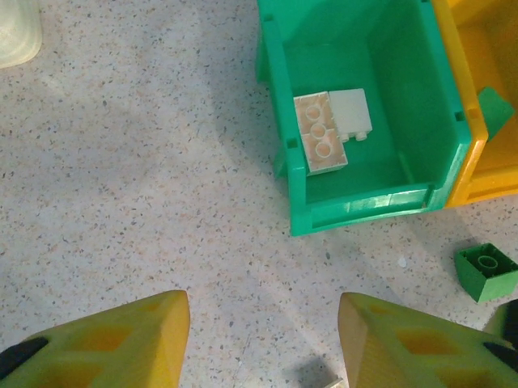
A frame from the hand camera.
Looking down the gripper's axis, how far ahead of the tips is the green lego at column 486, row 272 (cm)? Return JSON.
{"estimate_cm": 12.4}

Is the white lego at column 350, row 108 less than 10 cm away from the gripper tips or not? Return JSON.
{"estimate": false}

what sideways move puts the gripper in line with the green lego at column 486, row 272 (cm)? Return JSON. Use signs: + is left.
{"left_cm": -17.4}

